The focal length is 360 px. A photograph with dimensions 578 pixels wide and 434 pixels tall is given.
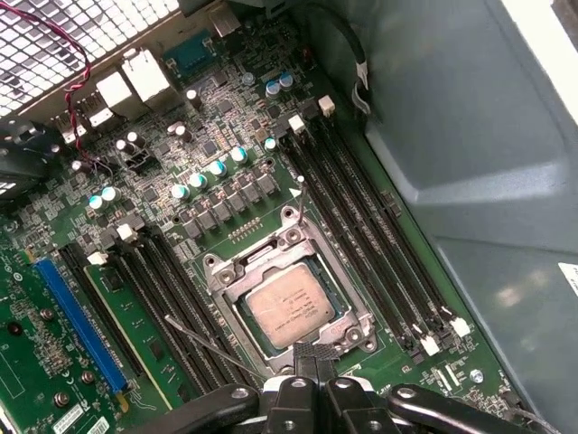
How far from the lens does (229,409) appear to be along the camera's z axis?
9.2 centimetres

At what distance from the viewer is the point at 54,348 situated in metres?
0.184

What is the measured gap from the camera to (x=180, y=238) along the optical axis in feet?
0.710

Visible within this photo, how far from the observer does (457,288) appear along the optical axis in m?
0.216

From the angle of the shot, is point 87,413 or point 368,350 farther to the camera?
point 368,350

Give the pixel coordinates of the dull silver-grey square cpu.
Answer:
[290, 307]

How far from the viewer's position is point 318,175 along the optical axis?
21.5cm

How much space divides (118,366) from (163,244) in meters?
0.082

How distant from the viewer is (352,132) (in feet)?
0.710

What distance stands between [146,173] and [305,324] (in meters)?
0.131

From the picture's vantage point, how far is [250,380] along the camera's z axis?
0.720 ft

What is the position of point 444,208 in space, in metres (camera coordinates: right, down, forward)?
(0.076, -0.007, 0.174)

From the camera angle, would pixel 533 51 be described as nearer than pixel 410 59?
Yes

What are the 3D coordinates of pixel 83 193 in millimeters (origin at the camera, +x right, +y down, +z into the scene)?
(-125, -18, 216)

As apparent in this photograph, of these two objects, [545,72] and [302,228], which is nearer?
[545,72]

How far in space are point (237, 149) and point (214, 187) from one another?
0.027 m

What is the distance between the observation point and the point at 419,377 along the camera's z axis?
8.60 inches

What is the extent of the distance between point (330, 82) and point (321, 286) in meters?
0.122
